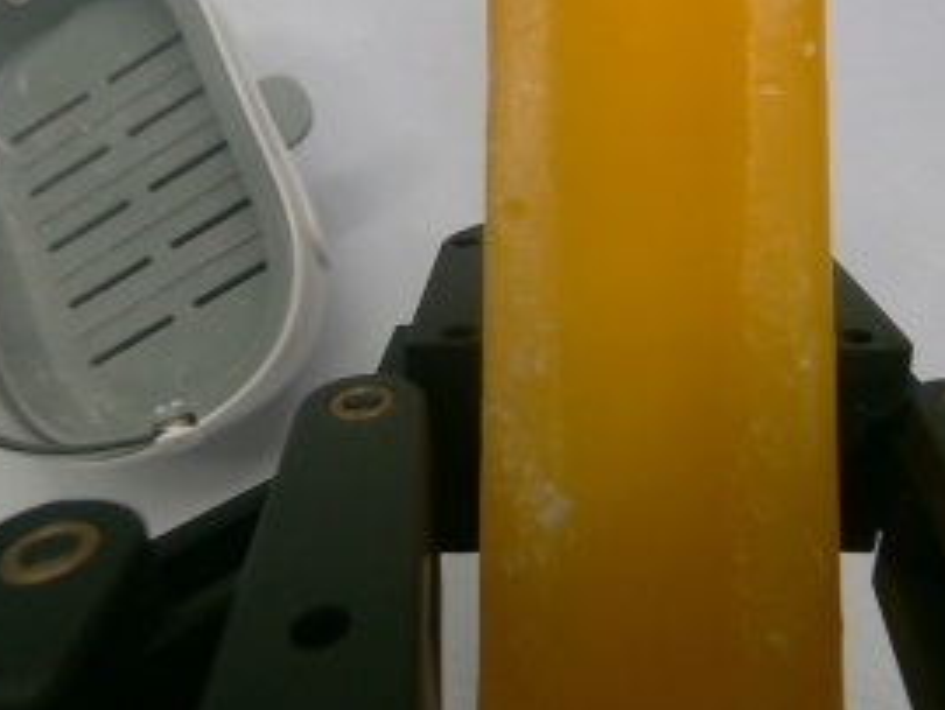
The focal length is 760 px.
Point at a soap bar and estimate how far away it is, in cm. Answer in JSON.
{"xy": [659, 306], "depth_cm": 7.1}
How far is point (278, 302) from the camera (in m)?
0.166
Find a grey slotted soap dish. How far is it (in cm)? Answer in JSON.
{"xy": [99, 208], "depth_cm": 19.1}
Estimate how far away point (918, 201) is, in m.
0.239
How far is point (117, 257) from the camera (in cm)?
18.8
